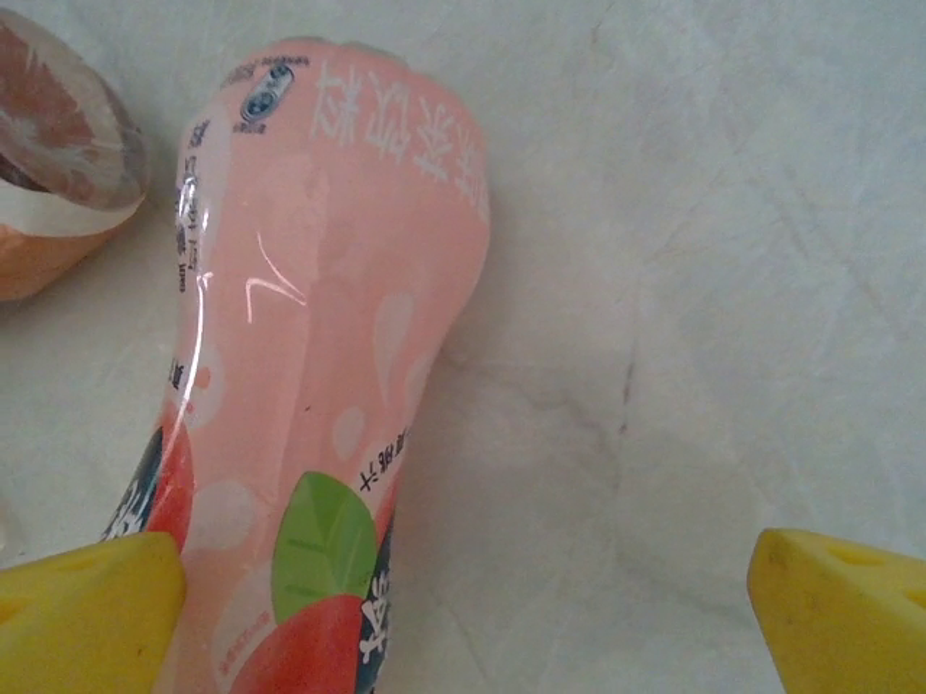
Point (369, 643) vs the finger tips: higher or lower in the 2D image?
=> Lower.
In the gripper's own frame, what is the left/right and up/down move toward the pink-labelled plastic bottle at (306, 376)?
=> Left: 2.7 centimeters, up: 2.6 centimeters.
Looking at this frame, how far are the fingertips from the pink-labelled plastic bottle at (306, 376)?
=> 4.1 centimeters.
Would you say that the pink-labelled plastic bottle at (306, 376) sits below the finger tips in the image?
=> No.
